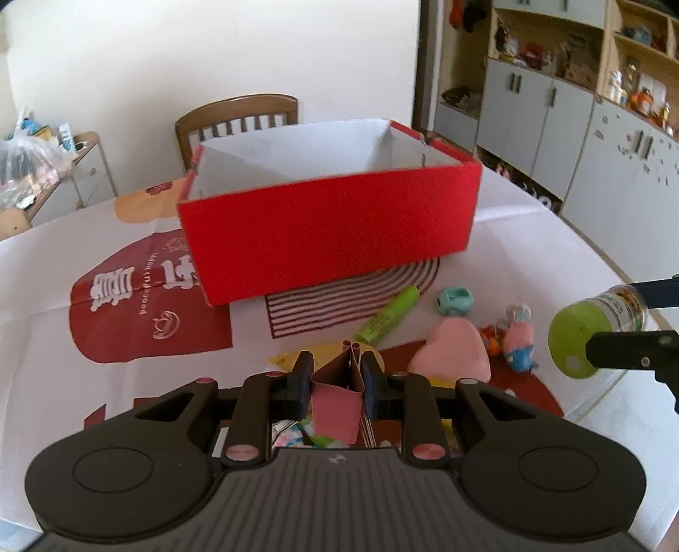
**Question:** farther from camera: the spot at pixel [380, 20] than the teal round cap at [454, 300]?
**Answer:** yes

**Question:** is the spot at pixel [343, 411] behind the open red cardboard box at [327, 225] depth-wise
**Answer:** no

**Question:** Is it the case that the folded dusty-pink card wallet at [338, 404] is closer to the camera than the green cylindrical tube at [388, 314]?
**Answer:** yes

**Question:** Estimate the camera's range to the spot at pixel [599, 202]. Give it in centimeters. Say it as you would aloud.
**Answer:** one hundred forty-one centimetres

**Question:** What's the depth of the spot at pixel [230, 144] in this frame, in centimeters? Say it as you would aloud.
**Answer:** thirty-eight centimetres

